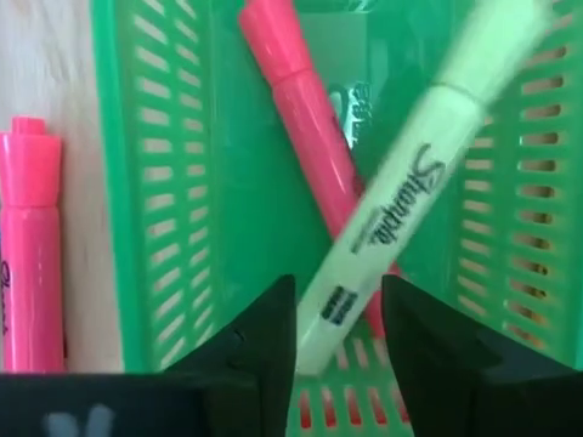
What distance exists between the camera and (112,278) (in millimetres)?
148

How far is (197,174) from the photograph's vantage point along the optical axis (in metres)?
0.124

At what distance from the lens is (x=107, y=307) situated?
5.88 inches

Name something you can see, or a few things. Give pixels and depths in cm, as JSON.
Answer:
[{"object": "pale yellow-green marker", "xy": [397, 206], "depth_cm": 10.1}, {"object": "pink marker", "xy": [300, 111], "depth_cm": 12.6}]

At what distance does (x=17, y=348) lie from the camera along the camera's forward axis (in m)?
0.133

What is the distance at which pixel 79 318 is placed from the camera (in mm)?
150

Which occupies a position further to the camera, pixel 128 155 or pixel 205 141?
pixel 205 141

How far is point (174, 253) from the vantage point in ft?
0.351

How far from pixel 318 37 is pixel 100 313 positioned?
0.129 metres

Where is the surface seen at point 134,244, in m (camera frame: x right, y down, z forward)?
(-0.035, 0.006, 0.087)

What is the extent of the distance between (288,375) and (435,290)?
0.086 m

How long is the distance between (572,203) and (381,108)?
0.221ft

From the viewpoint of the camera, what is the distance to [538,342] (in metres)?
0.110

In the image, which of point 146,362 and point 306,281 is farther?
point 306,281

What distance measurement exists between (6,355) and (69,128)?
81 millimetres

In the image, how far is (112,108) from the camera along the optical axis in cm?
8.3

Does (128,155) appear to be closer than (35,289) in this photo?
Yes

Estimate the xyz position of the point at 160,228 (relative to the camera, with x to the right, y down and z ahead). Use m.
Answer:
(-0.033, 0.003, 0.100)
